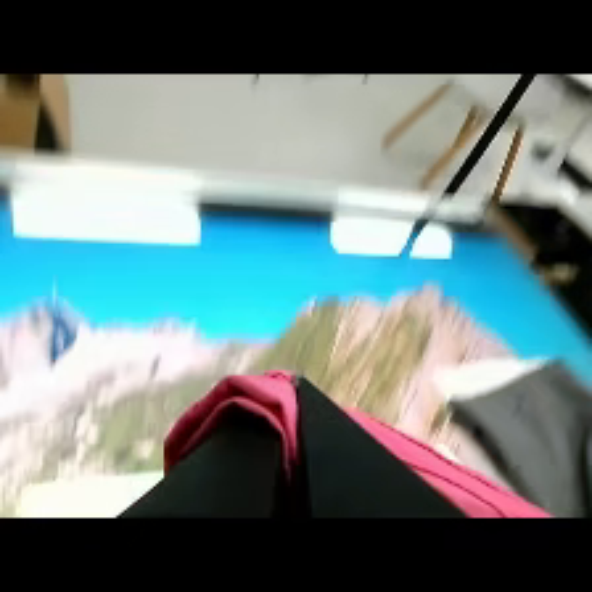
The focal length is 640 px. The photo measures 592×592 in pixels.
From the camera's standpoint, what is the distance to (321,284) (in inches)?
40.12

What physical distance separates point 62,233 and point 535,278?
92.5cm

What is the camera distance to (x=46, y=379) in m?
0.722

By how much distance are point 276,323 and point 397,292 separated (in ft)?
0.876

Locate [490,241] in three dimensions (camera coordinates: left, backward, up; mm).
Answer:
(-445, -1319, 134)

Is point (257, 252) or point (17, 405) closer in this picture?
point (17, 405)

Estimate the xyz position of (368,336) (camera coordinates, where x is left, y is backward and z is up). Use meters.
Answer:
(-0.143, -0.980, -0.047)

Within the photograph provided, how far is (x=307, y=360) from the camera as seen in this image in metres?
0.898

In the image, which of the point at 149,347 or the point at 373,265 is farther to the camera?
the point at 373,265

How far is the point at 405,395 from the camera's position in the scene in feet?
3.046

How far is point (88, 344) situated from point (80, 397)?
0.252 feet

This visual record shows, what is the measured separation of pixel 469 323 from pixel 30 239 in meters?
0.722

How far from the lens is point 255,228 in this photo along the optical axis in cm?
104.6

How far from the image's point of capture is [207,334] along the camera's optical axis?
860mm

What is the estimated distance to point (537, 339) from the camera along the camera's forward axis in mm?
1158

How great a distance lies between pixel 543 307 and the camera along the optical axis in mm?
1234

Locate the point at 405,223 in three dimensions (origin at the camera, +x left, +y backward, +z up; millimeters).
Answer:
(-252, -1235, 162)

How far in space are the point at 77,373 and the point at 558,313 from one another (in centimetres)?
93.5

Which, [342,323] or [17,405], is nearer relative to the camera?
[17,405]

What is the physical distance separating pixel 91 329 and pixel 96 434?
0.487 feet

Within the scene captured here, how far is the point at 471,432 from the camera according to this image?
932 millimetres
